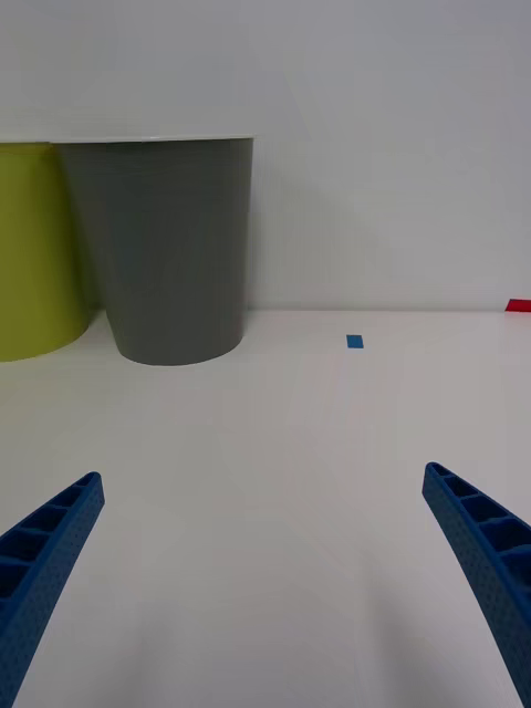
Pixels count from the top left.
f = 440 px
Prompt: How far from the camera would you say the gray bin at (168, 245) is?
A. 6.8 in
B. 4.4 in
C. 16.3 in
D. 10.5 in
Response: C

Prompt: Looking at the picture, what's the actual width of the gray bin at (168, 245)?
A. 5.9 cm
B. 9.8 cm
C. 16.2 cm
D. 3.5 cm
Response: C

